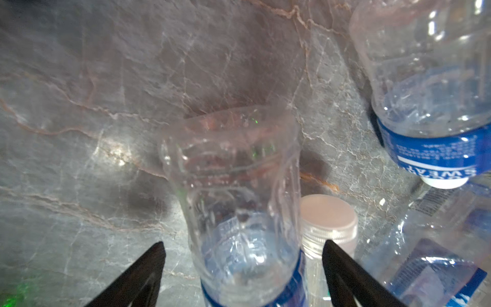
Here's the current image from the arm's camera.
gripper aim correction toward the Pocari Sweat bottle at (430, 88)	Right: 9.2 cm; up: 7.6 cm
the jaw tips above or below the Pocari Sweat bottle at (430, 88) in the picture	Below
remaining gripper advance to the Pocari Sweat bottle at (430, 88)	2.6 cm
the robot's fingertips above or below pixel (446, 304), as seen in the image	Above
